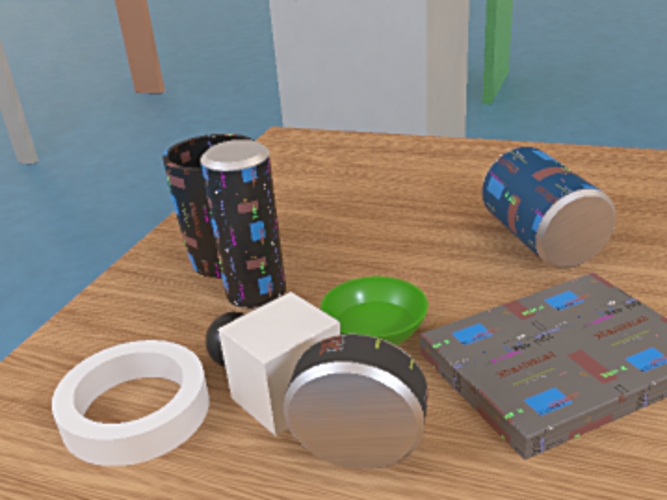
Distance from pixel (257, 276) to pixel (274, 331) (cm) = 12 cm
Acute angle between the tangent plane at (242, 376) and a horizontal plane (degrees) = 90°
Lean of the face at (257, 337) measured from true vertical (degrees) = 90°
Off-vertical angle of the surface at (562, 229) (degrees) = 0°
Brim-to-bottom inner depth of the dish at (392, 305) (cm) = 2 cm
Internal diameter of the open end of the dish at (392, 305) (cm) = 8 cm
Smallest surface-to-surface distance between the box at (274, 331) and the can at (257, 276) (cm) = 8 cm
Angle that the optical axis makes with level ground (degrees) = 30°
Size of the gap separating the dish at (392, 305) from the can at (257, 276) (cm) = 5 cm
